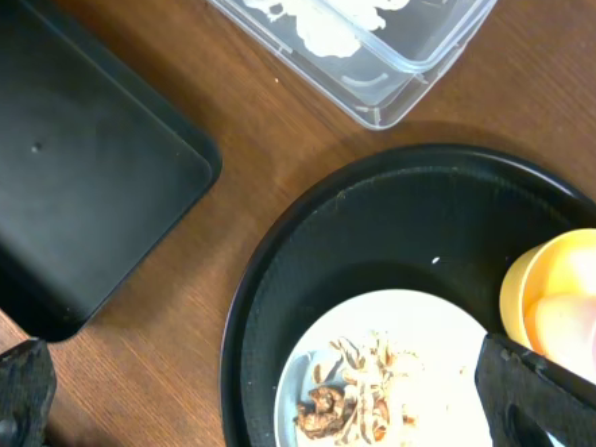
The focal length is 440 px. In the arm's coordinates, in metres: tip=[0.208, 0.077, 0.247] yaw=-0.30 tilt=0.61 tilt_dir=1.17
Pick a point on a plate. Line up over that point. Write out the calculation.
Plate: at (422, 323)
Going straight down, the gripper lands at: (245, 297)
Gap right in the picture ≈ 0.141 m
Gap up in the picture ≈ -0.020 m
Picture right, in the arm's axes = (cos(yaw), sin(yaw)) = (cos(-0.30), sin(-0.30)) = (0.955, -0.296)
Picture up, in the arm's axes = (-sin(yaw), cos(yaw)) = (0.296, 0.955)
Move = gap right × picture right + gap up × picture up = 0.141 × (0.955, -0.296) + (-0.020) × (0.296, 0.955) = (0.129, -0.061) m
New position = tip + move = (0.208, 0.077) + (0.129, -0.061) = (0.337, 0.016) m
Length of the move = √(0.129² + (-0.061)²) = 0.143 m
Lined up before moving (within 0.02 m)? 0.143 ≥ 0.02, so no
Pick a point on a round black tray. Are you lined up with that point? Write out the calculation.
Round black tray: at (422, 218)
Going straight down, the gripper lands at: (245, 297)
Gap right in the picture ≈ 0.148 m
Gap up in the picture ≈ 0.064 m
Picture right, in the arm's axes = (cos(yaw), sin(yaw)) = (cos(-0.30), sin(-0.30)) = (0.955, -0.296)
Picture up, in the arm's axes = (-sin(yaw), cos(yaw)) = (0.296, 0.955)
Move = gap right × picture right + gap up × picture up = 0.148 × (0.955, -0.296) + 0.064 × (0.296, 0.955) = (0.160, 0.017) m
New position = tip + move = (0.208, 0.077) + (0.160, 0.017) = (0.368, 0.094) m
Length of the move = √(0.160² + 0.017²) = 0.161 m
Lined up (within 0.02 m)? 0.161 ≥ 0.02, so no
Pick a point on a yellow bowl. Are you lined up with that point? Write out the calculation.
Yellow bowl: at (589, 262)
Going straight down, the gripper lands at: (245, 297)
Gap right in the picture ≈ 0.269 m
Gap up in the picture ≈ 0.028 m
Picture right, in the arm's axes = (cos(yaw), sin(yaw)) = (cos(-0.30), sin(-0.30)) = (0.955, -0.296)
Picture up, in the arm's axes = (-sin(yaw), cos(yaw)) = (0.296, 0.955)
Move = gap right × picture right + gap up × picture up = 0.269 × (0.955, -0.296) + 0.028 × (0.296, 0.955) = (0.265, -0.053) m
New position = tip + move = (0.208, 0.077) + (0.265, -0.053) = (0.473, 0.024) m
Length of the move = √(0.265² + (-0.053)²) = 0.270 m
Lined up (within 0.02 m)? 0.270 ≥ 0.02, so no
